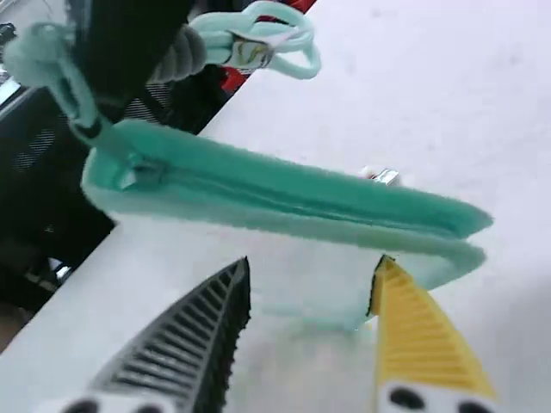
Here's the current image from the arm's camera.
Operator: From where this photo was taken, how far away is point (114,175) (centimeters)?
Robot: 11.7 centimeters.
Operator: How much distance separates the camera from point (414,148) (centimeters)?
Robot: 37.2 centimeters.
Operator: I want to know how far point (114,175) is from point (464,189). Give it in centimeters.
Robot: 28.5 centimeters.
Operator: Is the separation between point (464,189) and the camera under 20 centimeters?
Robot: Nope.
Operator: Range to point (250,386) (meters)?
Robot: 0.309 meters.
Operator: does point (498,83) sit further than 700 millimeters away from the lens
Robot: Nope.
